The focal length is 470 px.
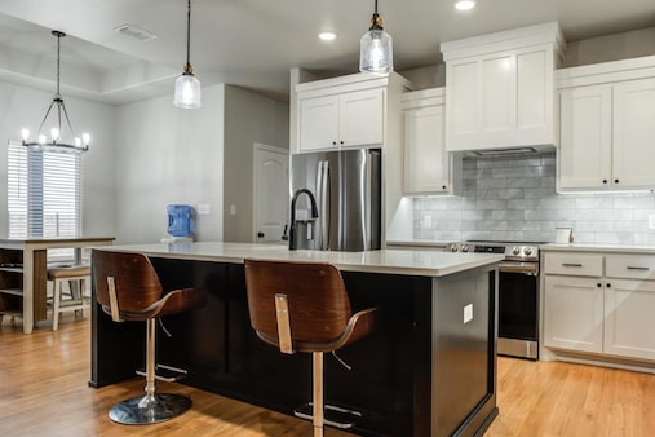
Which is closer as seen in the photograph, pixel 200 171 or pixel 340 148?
pixel 340 148

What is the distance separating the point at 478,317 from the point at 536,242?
1945 mm

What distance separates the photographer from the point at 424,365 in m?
1.87

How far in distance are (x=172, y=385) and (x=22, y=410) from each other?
2.66ft

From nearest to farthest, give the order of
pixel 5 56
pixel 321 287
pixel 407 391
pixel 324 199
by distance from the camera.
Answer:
pixel 321 287
pixel 407 391
pixel 324 199
pixel 5 56

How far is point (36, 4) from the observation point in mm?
3516

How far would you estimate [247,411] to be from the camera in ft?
8.90

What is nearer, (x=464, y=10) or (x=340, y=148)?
(x=464, y=10)

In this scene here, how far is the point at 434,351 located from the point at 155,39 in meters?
3.70

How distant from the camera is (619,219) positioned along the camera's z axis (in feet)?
12.5

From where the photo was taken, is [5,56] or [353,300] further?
[5,56]

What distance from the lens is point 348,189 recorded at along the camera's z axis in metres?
4.25

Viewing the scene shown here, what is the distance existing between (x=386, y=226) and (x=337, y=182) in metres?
0.60

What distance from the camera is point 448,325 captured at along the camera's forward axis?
2.03 metres

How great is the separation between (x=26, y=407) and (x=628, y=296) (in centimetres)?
396

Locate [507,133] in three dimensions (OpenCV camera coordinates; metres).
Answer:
(1.50, -0.70, 3.84)

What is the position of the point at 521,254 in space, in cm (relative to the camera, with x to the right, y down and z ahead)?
(154, 28, 368)

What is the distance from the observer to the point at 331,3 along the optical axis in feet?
11.3

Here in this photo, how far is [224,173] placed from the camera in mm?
5513

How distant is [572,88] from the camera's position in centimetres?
372

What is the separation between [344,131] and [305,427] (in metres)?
2.86

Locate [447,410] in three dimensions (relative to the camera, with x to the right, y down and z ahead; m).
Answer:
(0.53, 0.84, 2.04)

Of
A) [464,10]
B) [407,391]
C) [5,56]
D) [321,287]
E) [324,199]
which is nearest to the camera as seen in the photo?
[321,287]
